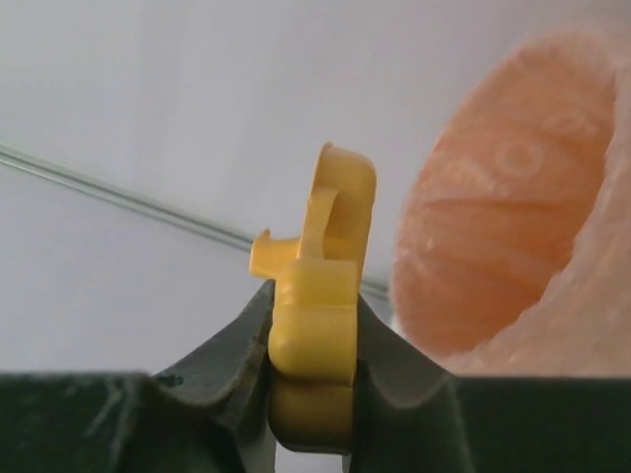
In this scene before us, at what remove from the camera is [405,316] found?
369mm

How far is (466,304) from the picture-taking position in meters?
0.376

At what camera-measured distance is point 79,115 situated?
2.372 feet

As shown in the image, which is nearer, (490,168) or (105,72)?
(490,168)

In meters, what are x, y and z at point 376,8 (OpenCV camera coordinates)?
(0.055, -0.207, 0.432)

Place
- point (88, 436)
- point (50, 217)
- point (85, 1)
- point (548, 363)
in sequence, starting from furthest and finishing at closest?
point (50, 217) → point (85, 1) → point (548, 363) → point (88, 436)

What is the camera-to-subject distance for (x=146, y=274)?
2.961ft

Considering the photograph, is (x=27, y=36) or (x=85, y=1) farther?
(x=27, y=36)

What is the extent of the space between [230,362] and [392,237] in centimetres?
78.2

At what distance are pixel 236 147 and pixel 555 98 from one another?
1.481ft

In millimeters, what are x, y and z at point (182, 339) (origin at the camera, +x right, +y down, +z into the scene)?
(-247, 190, 890)

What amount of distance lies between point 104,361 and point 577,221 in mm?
767

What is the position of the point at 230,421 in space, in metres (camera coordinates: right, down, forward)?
(-0.008, 0.018, 0.046)

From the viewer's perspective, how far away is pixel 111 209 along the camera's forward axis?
36.05 inches

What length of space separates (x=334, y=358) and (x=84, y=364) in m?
0.860

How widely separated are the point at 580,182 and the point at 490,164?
2.85 inches

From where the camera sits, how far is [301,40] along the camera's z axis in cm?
48.6

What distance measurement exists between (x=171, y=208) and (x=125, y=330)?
244 mm

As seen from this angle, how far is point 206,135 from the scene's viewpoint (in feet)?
2.268

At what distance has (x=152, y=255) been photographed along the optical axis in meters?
0.917

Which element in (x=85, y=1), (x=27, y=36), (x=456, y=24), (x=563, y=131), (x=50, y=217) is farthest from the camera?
(x=50, y=217)

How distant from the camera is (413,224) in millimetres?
421

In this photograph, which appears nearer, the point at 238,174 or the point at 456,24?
the point at 456,24
